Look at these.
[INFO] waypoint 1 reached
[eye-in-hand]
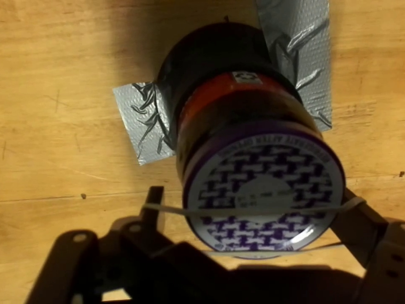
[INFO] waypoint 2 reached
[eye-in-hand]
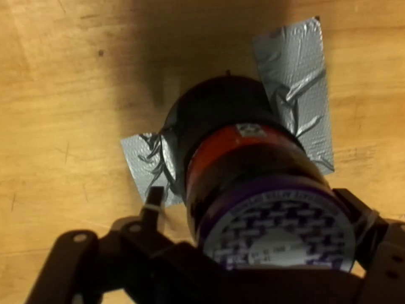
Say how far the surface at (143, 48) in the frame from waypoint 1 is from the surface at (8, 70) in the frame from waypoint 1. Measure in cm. 10.2 cm.
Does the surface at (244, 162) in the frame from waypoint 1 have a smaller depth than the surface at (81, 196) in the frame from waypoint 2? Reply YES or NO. YES.
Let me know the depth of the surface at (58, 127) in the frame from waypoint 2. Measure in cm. 23.5 cm.
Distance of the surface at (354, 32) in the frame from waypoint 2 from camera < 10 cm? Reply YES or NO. NO.
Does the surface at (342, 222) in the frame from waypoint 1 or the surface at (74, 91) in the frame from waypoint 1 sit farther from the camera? The surface at (74, 91) in the frame from waypoint 1.
